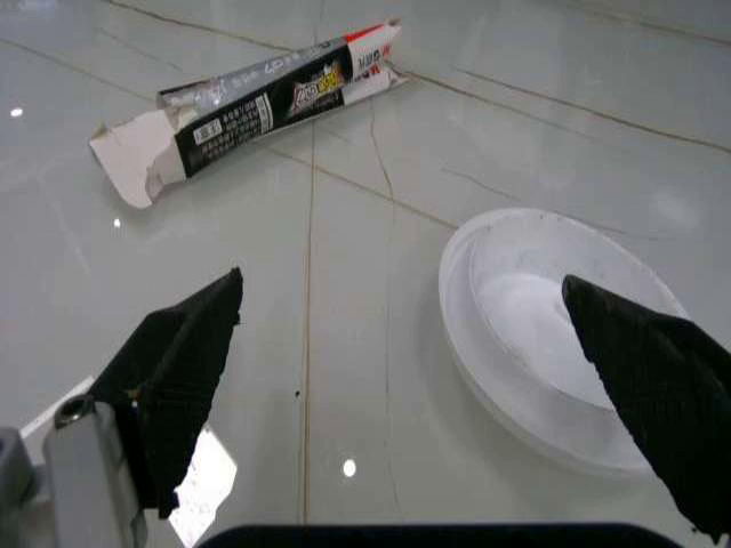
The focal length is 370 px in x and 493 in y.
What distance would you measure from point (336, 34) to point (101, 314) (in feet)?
0.884

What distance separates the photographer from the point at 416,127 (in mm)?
251

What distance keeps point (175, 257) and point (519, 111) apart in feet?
0.781

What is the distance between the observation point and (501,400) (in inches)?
4.88

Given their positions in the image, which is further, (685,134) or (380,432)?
(685,134)

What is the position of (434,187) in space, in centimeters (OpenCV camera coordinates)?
(4.1, -3.6, 21.3)

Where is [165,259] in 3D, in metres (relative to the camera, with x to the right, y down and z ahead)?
(-0.093, -0.004, 0.174)

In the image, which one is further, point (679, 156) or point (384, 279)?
point (679, 156)

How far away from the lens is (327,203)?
0.201 meters

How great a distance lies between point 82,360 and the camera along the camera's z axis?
142mm

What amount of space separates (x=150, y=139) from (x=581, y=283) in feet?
0.653

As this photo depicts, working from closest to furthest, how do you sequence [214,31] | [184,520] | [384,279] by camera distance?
[184,520]
[384,279]
[214,31]

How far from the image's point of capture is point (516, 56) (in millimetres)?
327

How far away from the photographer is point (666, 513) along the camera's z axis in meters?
0.119

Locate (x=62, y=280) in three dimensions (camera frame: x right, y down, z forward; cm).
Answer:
(-13.4, 0.4, 16.4)

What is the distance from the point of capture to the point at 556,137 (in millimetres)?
250

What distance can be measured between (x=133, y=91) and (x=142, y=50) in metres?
0.062

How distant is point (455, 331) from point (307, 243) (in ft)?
0.266

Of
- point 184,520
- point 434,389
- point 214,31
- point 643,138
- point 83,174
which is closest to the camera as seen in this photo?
point 184,520

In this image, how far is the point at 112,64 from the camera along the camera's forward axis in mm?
291

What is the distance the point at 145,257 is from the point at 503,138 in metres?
0.218

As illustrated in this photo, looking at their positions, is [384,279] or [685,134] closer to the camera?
[384,279]

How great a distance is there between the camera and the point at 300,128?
0.246 m
